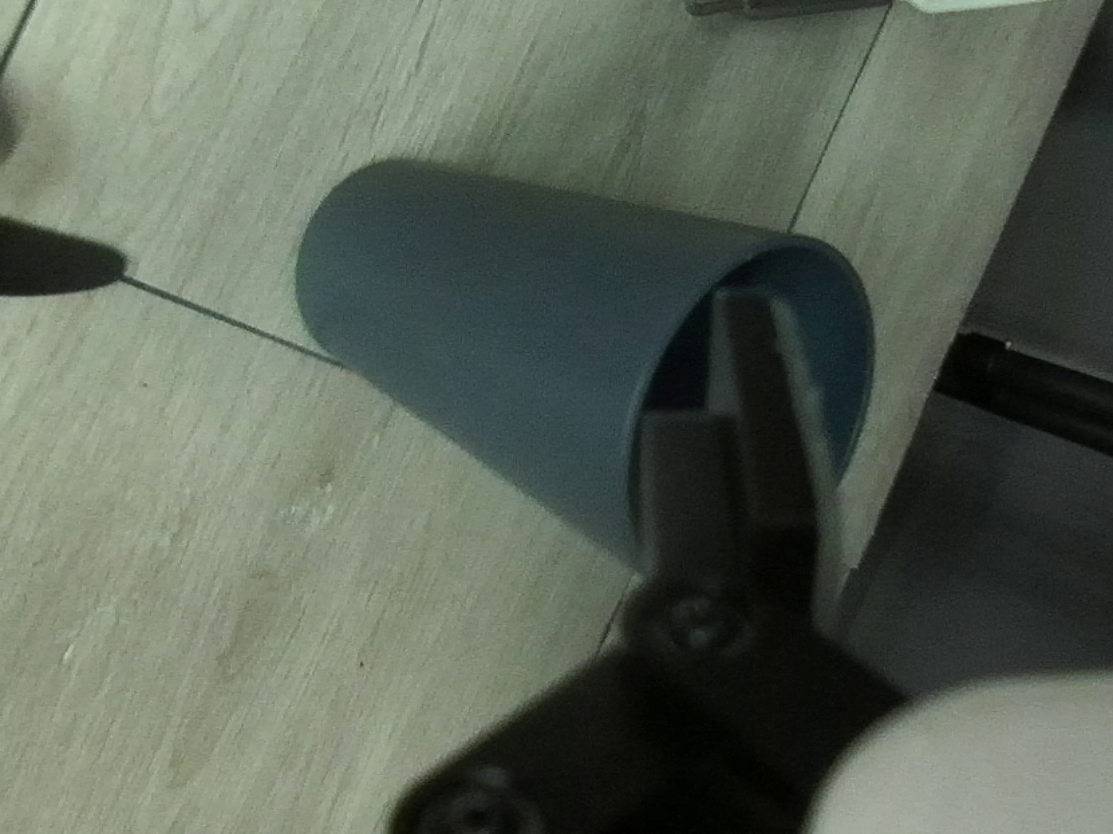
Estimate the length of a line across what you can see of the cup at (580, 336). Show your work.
Actual span ~ 7.4 cm
Endpoints: (547, 506), (608, 200)
Apparent span = sqrt((608 - 547)**2 + (506 - 200)**2) = 312 px
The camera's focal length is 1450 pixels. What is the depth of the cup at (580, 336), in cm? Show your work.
Distance from the camera = focal length * actual span / apparent span = 1450 * 7.4 / 312 = 34.4 cm
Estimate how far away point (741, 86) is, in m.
0.522
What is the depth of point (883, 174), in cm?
60.4
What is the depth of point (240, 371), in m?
0.407
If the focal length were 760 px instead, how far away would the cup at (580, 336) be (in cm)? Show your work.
Distance from the camera = focal length * actual span / apparent span = 760 * 7.4 / 312 = 18.0 cm
